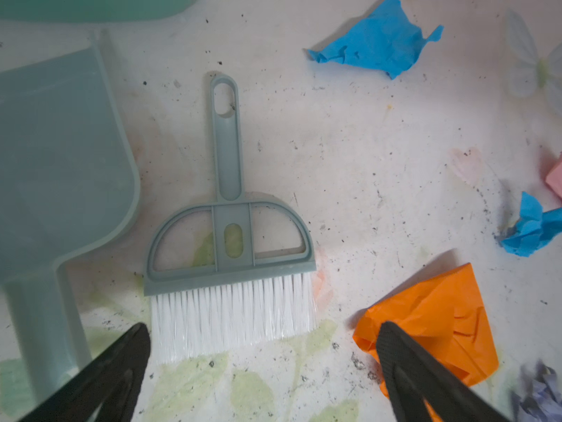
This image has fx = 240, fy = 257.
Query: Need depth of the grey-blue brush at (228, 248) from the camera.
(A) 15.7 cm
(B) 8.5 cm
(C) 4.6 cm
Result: A
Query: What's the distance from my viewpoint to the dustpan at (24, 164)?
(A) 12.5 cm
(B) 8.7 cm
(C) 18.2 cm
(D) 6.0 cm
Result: A
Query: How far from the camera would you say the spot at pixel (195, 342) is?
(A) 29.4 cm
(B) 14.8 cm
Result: B
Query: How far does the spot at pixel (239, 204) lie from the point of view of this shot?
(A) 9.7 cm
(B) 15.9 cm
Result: B
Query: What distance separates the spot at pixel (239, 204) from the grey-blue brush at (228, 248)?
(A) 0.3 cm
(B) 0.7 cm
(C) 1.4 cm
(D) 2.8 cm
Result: D
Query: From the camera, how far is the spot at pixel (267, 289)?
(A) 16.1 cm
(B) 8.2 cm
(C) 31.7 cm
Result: A
